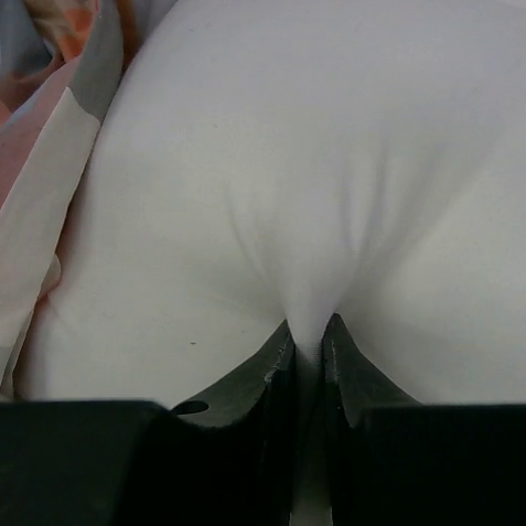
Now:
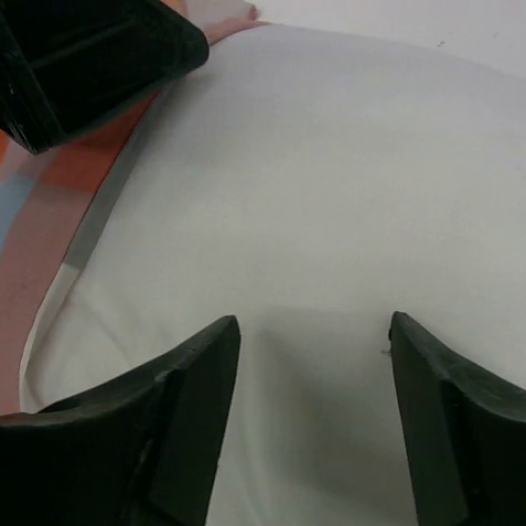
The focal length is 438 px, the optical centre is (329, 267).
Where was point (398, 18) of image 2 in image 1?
out of view
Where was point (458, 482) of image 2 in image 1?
on the gripper
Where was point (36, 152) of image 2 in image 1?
moved
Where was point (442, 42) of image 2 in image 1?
out of view
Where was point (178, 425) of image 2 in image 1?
on the gripper
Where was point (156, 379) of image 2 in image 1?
on the gripper
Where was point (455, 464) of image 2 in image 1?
on the gripper
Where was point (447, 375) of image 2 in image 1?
on the gripper
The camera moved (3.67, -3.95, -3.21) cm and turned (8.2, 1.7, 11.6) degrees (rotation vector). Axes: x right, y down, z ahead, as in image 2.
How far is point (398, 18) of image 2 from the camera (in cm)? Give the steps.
In image 1: out of view, so can't triangulate
Depth ≈ 40.1 cm
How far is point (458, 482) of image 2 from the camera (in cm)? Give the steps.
In image 1: it moves with the camera, so can't triangulate
Depth ≈ 7.3 cm
